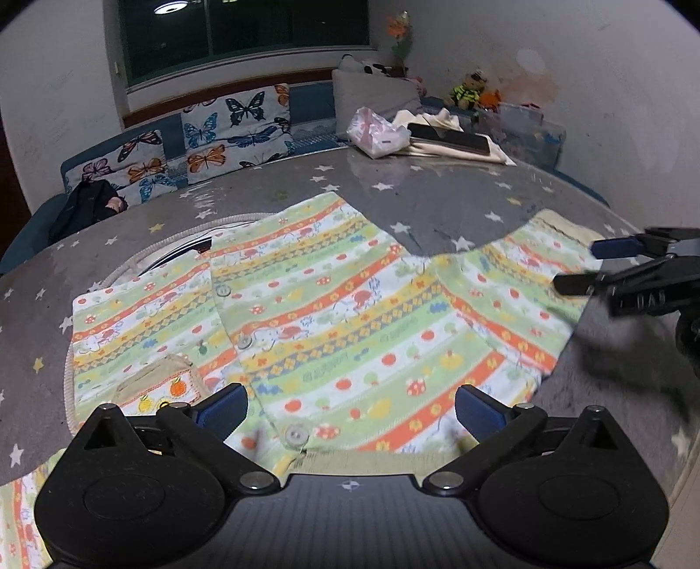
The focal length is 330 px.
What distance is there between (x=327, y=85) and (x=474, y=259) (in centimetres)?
186.2

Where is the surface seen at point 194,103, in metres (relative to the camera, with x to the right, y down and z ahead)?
(-0.976, -1.266, 1.554)

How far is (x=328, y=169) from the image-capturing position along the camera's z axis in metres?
0.486

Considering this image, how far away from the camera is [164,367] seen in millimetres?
213

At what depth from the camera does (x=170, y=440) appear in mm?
79

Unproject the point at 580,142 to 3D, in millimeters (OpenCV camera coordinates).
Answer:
(1143, -826, 1167)

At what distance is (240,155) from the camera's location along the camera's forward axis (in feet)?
4.859

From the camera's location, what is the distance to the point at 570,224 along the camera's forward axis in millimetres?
335

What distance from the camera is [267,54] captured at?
182.4cm

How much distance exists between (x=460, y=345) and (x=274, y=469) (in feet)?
0.460

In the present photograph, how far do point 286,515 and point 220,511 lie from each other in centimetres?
1.2

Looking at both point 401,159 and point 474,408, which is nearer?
point 474,408

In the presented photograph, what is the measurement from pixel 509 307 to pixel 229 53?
2.706m

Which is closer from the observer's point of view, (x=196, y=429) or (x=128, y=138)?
(x=196, y=429)

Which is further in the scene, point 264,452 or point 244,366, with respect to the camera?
point 244,366

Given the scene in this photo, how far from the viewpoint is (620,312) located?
0.149 meters

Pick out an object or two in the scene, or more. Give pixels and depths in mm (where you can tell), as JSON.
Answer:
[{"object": "clear box", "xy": [529, 131]}, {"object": "pink tissue pack", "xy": [376, 134], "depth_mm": 488}, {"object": "grey star-patterned table", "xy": [437, 197], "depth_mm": 397}, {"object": "cream cloth", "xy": [453, 152], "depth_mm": 524}, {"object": "butterfly-print sofa", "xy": [210, 140], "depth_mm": 1414}]

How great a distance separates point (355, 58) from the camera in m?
1.696
